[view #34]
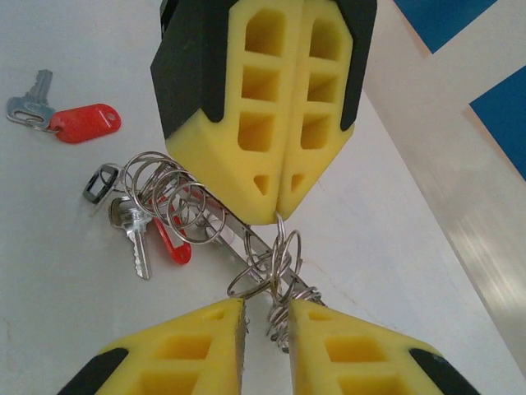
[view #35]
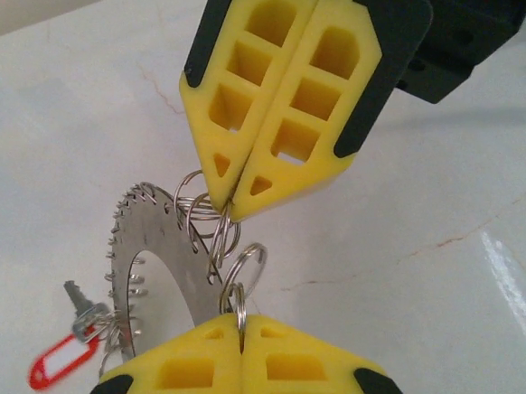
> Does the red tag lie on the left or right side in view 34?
Left.
